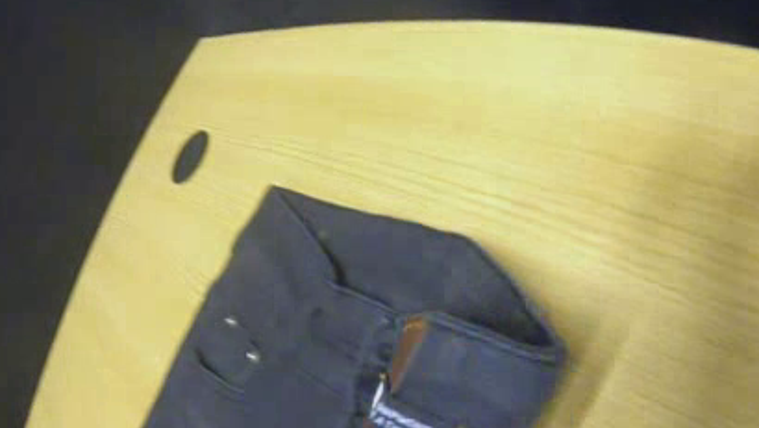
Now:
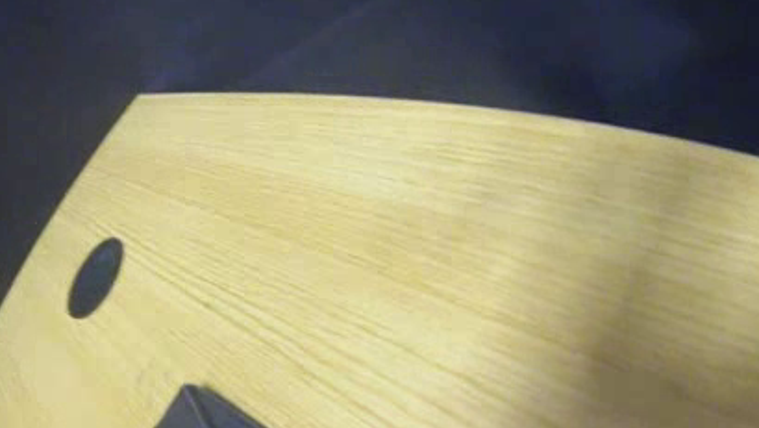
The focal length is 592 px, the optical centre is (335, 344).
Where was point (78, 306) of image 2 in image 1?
[179, 176]
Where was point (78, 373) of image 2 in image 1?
[183, 213]
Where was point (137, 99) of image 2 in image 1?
[200, 42]
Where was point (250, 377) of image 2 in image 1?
[297, 180]
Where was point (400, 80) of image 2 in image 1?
[399, 9]
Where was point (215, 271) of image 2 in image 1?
[273, 133]
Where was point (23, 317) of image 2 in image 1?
[134, 194]
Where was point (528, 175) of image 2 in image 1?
[432, 55]
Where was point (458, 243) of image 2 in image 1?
[397, 94]
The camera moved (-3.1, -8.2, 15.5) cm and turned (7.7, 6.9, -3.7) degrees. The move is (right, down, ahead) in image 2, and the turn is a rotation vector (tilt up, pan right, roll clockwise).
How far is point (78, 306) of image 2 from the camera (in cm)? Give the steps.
Match in image 1: (179, 176)
Lens distortion: too large to triangulate
Depth ≈ 31.0 cm
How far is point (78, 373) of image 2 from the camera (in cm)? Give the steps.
Match in image 1: (183, 213)
Lens distortion: too large to triangulate
Depth ≈ 28.2 cm
